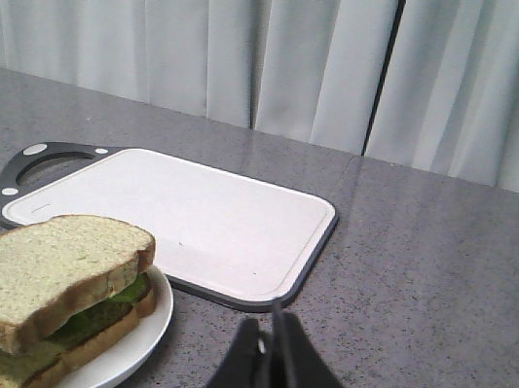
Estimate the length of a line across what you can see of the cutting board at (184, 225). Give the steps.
Real size ≈ 36.1 cm
Opposite edges: (0, 174), (313, 262)
Size in the image = √((313 − 0)² + (262 − 174)²) = 325 px
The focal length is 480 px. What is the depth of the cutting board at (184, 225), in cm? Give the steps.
Depth = focal length × real size ÷ size in the image = 480 × 36.1 ÷ 325 = 53.3 cm
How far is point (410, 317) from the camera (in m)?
0.425
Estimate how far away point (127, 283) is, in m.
0.329
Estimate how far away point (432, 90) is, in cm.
71.8
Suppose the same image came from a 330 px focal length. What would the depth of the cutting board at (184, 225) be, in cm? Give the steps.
Depth = focal length × real size ÷ size in the image = 330 × 36.1 ÷ 325 = 36.7 cm
